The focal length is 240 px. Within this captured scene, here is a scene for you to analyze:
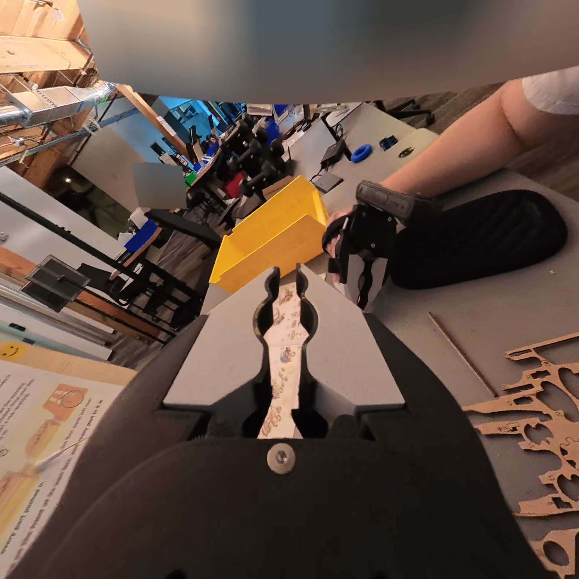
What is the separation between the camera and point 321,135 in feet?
3.84

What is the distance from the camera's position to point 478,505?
47 mm

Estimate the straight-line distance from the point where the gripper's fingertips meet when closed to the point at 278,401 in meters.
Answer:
0.28

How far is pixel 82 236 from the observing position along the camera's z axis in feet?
15.75

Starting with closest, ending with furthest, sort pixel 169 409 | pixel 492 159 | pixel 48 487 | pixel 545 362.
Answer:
pixel 169 409
pixel 545 362
pixel 48 487
pixel 492 159

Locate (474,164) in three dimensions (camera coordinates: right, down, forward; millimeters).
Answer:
(270, -183, 354)

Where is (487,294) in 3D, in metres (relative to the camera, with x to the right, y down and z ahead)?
(0.225, 0.006, 0.277)

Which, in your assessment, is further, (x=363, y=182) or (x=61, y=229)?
(x=61, y=229)

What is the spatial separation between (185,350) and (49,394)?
37.9 centimetres

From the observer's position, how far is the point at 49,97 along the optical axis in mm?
3626

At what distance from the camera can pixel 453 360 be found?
0.26m

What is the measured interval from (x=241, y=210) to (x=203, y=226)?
39.3cm

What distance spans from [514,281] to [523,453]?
0.17 m

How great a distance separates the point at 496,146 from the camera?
0.33 meters

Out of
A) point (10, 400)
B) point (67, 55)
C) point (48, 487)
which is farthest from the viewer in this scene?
point (67, 55)

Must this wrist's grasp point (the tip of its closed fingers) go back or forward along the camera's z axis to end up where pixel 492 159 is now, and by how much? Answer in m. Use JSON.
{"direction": "forward", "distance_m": 0.192}

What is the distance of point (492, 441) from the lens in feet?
0.68

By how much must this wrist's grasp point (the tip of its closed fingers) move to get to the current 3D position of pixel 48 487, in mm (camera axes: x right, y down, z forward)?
(-263, 231, 113)

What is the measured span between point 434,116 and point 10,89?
5.73 meters

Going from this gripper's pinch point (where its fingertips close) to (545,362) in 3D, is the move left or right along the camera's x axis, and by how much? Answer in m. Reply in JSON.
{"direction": "right", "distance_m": 0.224}

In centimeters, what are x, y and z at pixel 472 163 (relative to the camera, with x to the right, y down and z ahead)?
(26.7, -18.4, 35.5)

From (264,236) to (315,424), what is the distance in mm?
530

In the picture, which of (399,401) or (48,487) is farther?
(48,487)

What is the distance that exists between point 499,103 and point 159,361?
0.48 metres

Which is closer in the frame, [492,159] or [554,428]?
[554,428]

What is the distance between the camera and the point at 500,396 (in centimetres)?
22.0

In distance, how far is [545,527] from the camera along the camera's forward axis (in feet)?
0.55
